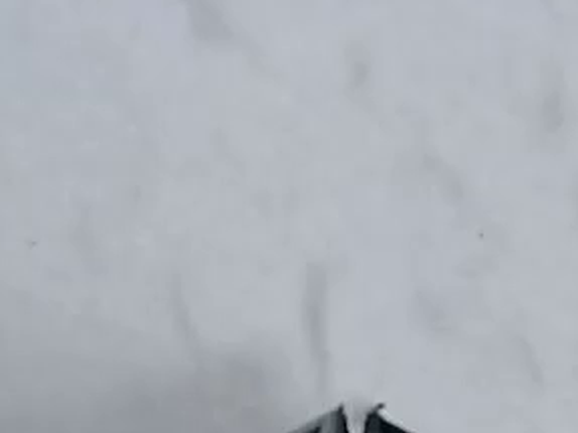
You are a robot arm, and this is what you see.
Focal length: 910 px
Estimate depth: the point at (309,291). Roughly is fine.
0.13m

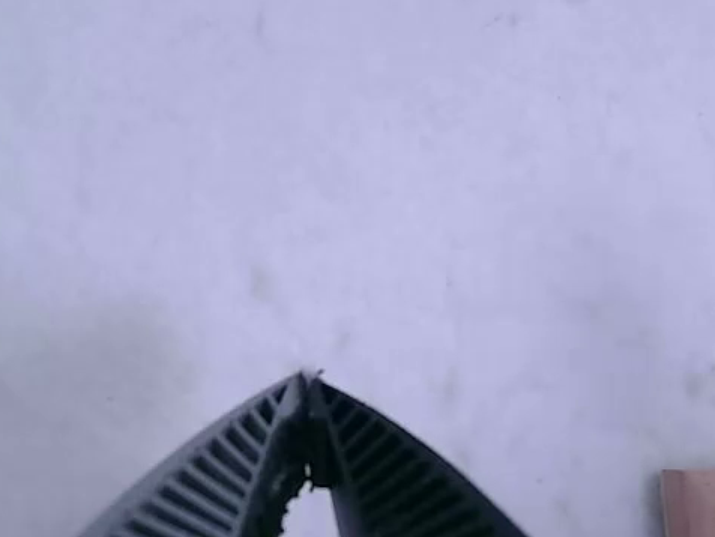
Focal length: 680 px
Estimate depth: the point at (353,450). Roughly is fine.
0.11m

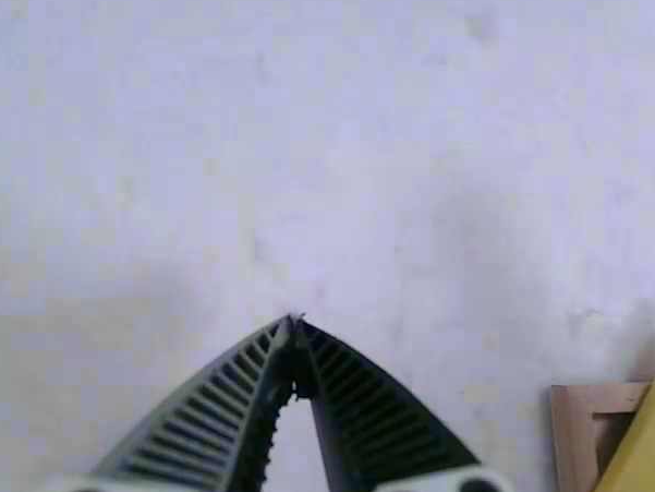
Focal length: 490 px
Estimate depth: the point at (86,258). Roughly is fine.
0.15m

